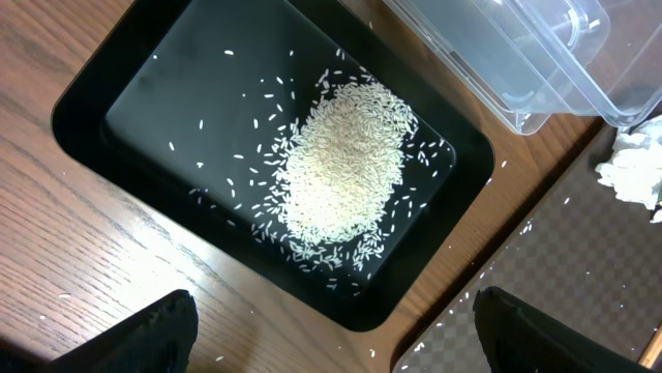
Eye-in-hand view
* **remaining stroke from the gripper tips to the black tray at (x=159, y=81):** 0.185 m
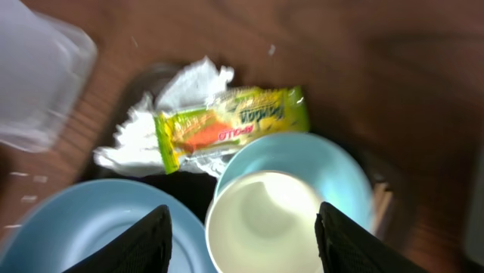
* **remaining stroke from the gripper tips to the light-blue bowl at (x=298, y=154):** 0.115 m
